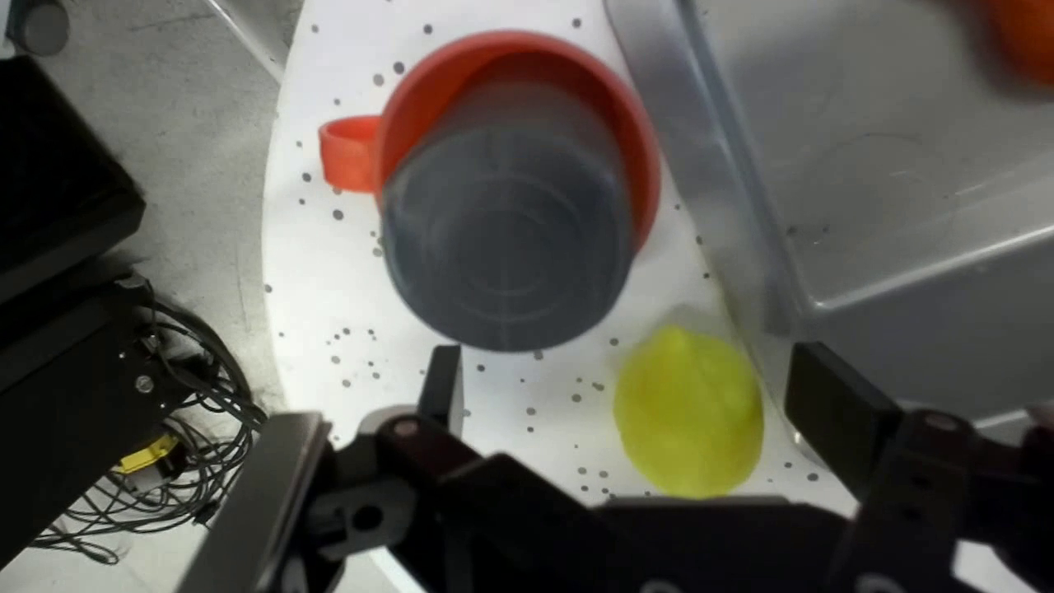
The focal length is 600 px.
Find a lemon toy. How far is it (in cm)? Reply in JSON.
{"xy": [690, 412], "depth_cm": 14.9}
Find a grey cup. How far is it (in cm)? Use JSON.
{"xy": [506, 246], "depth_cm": 9.8}
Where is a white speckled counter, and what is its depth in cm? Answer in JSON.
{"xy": [345, 362], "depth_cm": 20.0}
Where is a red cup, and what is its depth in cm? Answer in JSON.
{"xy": [350, 157], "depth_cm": 13.2}
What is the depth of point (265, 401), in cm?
98.7
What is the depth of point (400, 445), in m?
0.107
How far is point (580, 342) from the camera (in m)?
0.181
